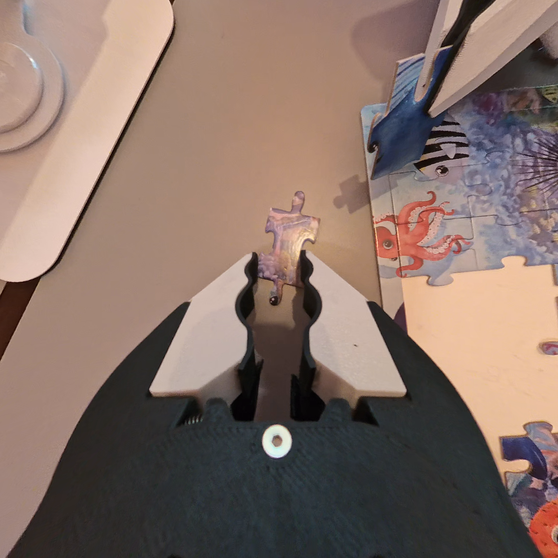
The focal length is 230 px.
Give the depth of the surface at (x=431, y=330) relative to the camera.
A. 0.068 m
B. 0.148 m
B
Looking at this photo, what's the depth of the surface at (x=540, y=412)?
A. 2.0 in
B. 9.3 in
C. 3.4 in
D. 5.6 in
D
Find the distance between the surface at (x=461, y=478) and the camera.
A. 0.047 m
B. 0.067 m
A
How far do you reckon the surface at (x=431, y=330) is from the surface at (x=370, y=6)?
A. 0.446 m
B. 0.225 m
B
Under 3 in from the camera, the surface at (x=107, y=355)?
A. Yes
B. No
B
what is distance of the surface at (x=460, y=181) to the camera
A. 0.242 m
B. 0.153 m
B
